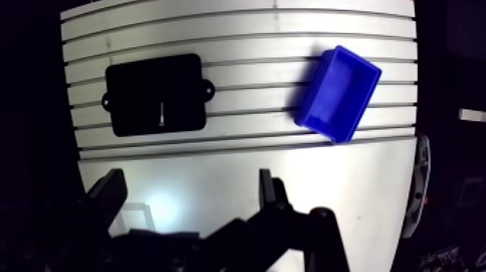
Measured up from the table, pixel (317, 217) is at 44.1 cm.
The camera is 54.4 cm above the table.
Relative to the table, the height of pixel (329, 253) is 46.5 cm.
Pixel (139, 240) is 46.0 cm above the table.
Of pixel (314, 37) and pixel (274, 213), pixel (274, 213) is higher.
